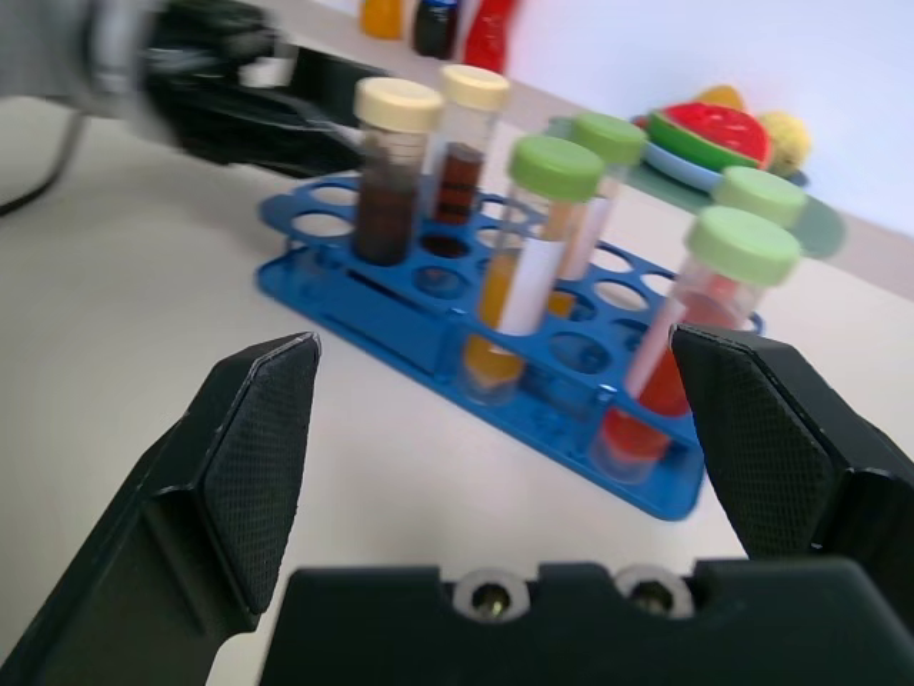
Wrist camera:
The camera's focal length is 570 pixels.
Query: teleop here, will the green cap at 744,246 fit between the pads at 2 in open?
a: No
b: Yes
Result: b
